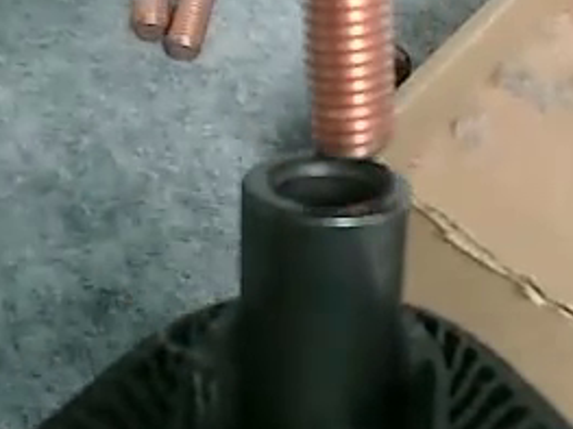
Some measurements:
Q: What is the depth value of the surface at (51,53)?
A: approx. 0.255 m
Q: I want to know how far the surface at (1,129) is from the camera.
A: approx. 0.237 m
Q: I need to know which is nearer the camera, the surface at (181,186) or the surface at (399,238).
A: the surface at (399,238)
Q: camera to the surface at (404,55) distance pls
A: approx. 0.293 m
